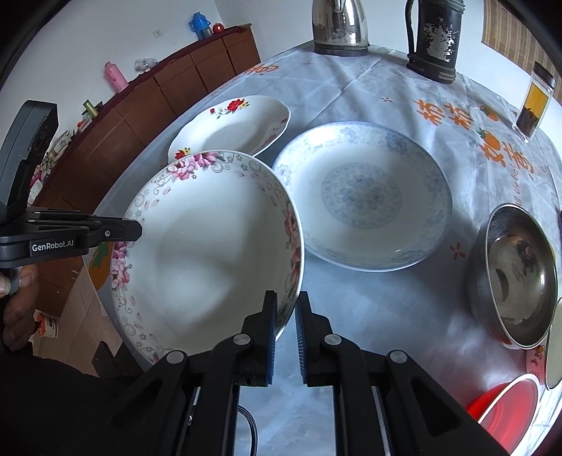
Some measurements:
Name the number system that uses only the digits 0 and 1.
Binary

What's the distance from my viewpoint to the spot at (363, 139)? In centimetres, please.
21.7

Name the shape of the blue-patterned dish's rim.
Round

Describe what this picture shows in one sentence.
A black gripper holds up a white floral plate over a table covered with a patterned cloth, with other dishes, metal containers and a red cup around it.

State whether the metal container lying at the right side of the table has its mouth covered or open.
Its mouth is open.

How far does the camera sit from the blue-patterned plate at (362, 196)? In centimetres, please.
20.0

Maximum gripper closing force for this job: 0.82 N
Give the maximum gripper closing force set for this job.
0.82 N

